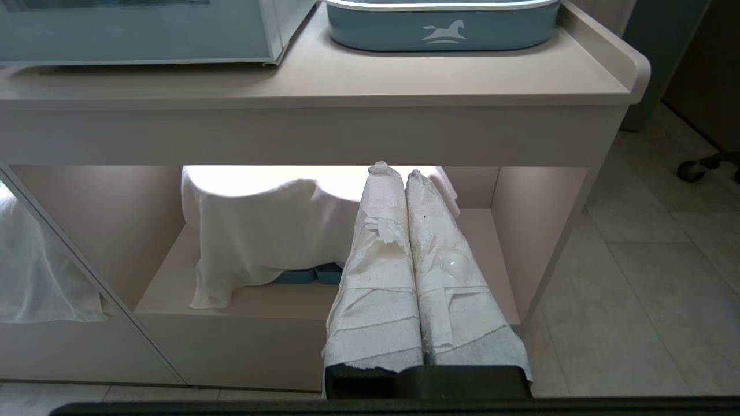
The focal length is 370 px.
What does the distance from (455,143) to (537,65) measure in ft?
0.473

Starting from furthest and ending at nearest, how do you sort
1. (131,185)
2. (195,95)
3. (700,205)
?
(700,205) > (131,185) > (195,95)

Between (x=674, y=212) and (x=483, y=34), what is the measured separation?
1477 mm

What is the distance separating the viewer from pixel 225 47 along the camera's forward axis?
1.510ft

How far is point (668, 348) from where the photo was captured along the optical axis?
1120 mm

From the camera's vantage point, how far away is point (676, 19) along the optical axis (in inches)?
70.68

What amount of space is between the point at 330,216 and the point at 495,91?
37.8 centimetres

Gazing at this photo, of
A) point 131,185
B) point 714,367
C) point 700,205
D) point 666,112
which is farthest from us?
point 666,112

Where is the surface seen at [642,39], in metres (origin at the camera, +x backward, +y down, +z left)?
(-1.859, -0.850, -1.345)

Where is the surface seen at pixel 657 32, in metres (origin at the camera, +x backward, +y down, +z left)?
(-1.838, -0.873, -1.406)

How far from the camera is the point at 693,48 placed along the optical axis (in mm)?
1942

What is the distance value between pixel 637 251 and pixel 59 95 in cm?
165.8

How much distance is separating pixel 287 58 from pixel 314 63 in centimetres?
4.2

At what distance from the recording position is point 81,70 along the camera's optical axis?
510 millimetres

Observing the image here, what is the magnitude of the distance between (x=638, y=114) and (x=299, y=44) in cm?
196.7

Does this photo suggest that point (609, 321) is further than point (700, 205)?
No

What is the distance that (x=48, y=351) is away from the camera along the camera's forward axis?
3.057ft

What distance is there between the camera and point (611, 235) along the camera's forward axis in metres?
1.416

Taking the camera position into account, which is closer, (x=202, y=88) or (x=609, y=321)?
(x=202, y=88)

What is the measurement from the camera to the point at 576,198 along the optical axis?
530 millimetres

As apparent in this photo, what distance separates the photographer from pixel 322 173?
2.291 feet

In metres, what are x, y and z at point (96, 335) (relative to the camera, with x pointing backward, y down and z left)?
(-0.870, 0.296, 0.646)

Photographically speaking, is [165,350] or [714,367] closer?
[165,350]
